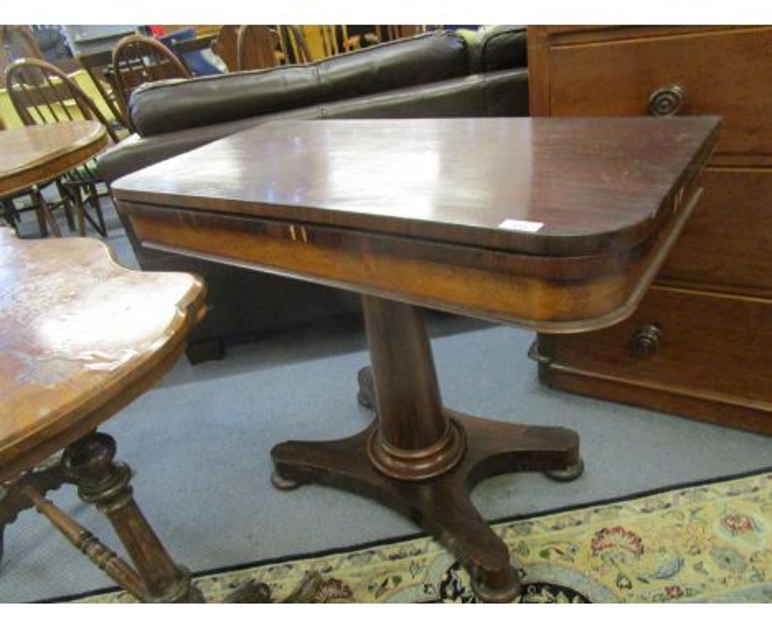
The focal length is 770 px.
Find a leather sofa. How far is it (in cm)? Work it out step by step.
Location: (310, 96)
Edges: (136, 251), (522, 27)
Span in the image = sqrt((522 - 136)^2 + (251 - 27)^2) = 446 px
Physical span: about 115.6 cm
Depth = focal length * physical span / span in the image = 770 * 115.6 / 446 = 199.6 cm
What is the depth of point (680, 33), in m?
1.374
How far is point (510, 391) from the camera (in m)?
1.938
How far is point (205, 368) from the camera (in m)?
2.268
